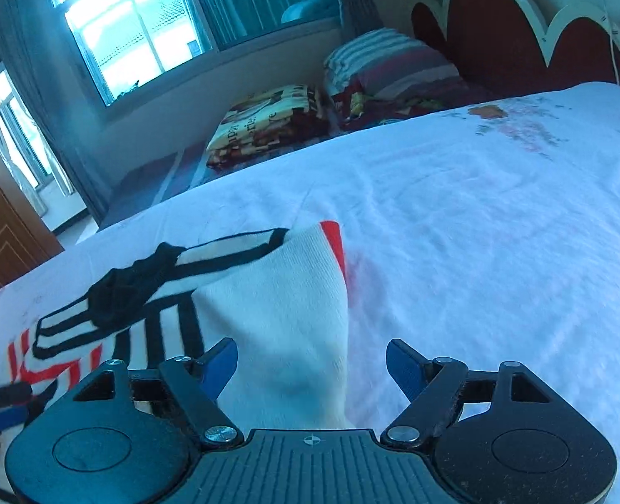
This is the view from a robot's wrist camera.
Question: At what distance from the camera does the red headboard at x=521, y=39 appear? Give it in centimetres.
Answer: 72.5

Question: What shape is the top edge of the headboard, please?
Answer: Curved and scalloped

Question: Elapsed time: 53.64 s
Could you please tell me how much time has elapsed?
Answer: 53.64 s

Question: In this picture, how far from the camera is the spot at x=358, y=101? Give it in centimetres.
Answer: 109.6

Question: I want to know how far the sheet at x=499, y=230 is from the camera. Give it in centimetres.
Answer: 22.4

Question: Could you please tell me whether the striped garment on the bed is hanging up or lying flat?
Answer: Lying flat

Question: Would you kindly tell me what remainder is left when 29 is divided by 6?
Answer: 5

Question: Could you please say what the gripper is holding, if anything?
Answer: The gripper does not appear to be holding anything.

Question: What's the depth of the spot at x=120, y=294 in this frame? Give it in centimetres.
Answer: 30.6

